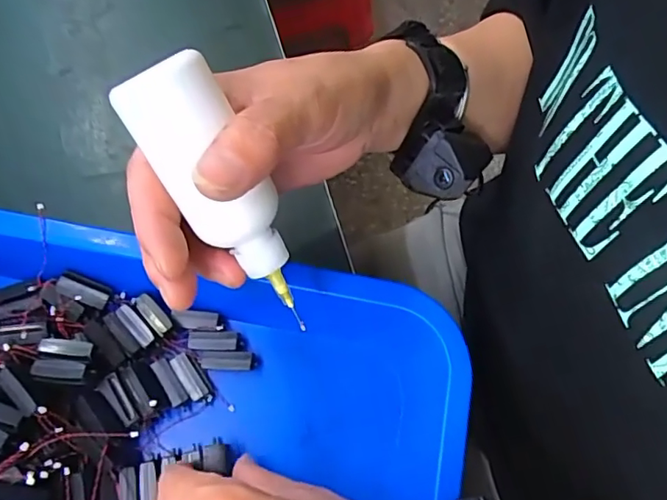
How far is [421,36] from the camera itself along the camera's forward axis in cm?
29.5

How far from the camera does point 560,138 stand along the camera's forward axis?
0.889 ft

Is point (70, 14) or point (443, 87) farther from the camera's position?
point (70, 14)

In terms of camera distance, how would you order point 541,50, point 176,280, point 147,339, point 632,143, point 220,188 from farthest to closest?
1. point 541,50
2. point 147,339
3. point 632,143
4. point 176,280
5. point 220,188

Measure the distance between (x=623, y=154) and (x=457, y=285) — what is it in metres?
0.23

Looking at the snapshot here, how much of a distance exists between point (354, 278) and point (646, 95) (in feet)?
0.50

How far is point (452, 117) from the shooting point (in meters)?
0.32

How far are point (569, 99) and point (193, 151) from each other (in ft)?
0.61

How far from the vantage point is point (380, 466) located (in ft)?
0.91

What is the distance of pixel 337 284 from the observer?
0.912 ft

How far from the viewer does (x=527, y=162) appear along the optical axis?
30.6 centimetres

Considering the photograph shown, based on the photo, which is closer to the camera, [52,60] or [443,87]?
[443,87]

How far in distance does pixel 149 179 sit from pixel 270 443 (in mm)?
158

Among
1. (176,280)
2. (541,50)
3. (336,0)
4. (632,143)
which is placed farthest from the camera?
(336,0)

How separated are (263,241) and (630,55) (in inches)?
7.01

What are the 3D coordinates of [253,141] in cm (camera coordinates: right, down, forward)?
(-2.7, -3.7, 18.6)

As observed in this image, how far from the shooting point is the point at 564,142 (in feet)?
0.89

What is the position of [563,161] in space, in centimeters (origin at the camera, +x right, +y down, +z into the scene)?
(11.2, -4.3, 27.0)

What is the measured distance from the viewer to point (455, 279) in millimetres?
464

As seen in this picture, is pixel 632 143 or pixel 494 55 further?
pixel 494 55

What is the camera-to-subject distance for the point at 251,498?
20.0 centimetres

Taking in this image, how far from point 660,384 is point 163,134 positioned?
22.1 centimetres

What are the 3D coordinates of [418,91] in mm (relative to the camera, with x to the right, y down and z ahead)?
(44, -82, 284)
